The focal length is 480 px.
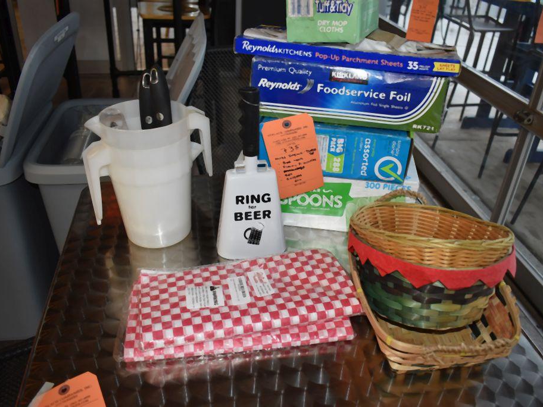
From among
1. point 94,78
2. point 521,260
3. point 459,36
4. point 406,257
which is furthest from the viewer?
point 94,78

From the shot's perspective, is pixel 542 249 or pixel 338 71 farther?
pixel 542 249

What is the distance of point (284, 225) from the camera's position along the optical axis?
3.41ft

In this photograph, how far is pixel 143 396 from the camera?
665 millimetres

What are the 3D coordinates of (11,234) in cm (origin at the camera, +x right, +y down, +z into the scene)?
(-74, 9, 138)

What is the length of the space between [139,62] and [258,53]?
4.06 metres

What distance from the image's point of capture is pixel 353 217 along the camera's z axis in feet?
2.48

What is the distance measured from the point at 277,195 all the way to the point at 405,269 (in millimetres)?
292

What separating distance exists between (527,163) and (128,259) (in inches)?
96.5

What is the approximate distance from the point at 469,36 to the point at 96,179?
2.85 meters

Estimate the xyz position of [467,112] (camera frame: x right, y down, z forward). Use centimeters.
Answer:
(149, -69, 362)

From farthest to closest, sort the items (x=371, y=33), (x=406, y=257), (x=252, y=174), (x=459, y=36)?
(x=459, y=36) > (x=371, y=33) > (x=252, y=174) > (x=406, y=257)

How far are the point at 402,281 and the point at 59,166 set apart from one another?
1008 millimetres

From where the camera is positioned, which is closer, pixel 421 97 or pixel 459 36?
pixel 421 97

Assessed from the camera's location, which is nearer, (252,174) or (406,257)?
(406,257)

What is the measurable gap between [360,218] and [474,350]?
258 millimetres

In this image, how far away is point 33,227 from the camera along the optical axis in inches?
57.2

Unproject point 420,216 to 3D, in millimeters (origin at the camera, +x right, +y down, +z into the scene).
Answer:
(265, 24, 847)

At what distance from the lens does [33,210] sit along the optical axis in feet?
4.72

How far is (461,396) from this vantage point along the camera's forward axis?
2.22 feet

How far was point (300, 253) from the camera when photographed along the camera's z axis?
88cm

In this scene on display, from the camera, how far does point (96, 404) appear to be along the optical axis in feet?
2.14

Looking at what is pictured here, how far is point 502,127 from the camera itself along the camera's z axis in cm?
324
